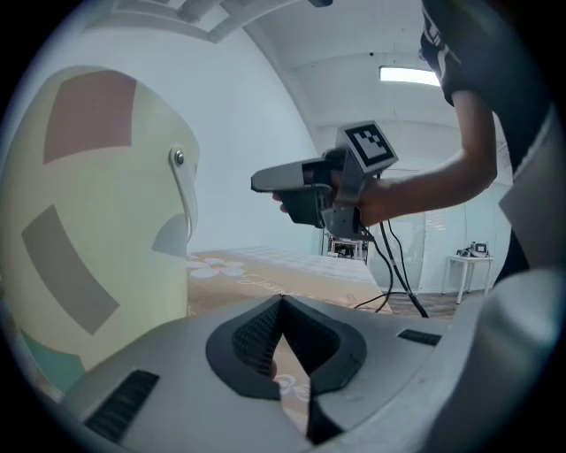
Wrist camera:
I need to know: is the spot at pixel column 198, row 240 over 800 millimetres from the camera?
no

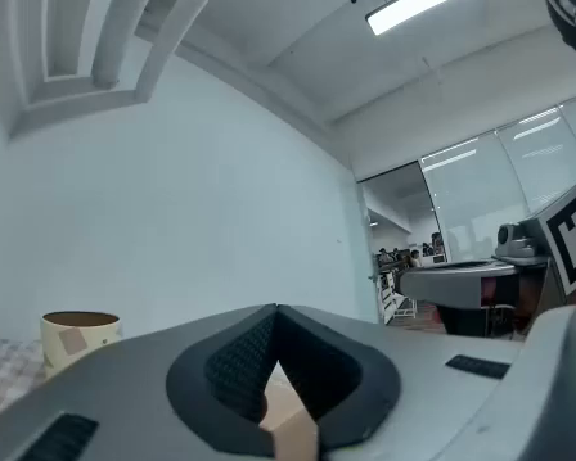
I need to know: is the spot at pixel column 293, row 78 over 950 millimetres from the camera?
yes

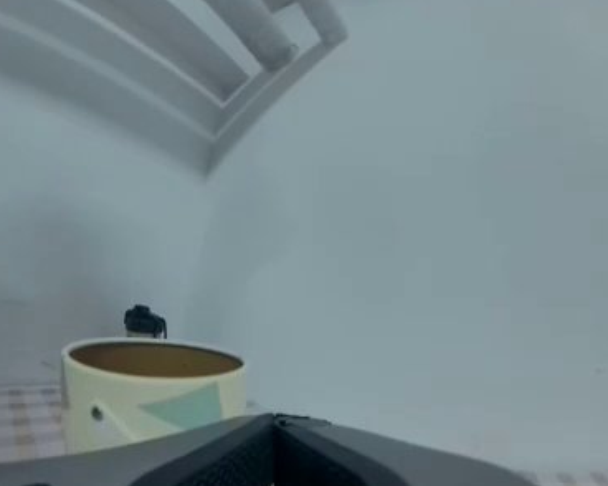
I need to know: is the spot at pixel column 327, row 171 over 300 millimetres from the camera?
yes

